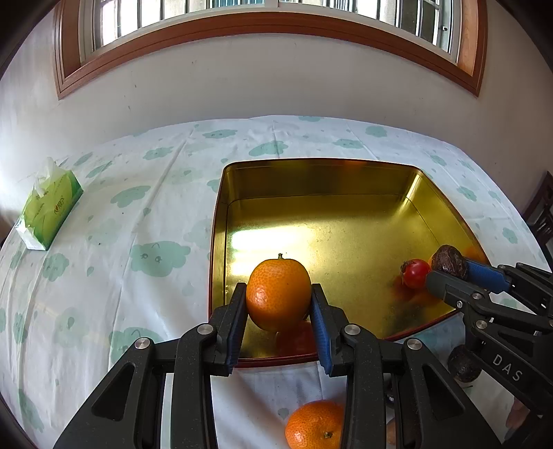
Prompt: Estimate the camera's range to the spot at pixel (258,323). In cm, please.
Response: I'd estimate 10.2 centimetres.

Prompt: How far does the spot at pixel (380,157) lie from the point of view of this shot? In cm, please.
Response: 32.8 centimetres.

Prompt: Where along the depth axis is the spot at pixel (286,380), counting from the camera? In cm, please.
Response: Around 11.9 centimetres.

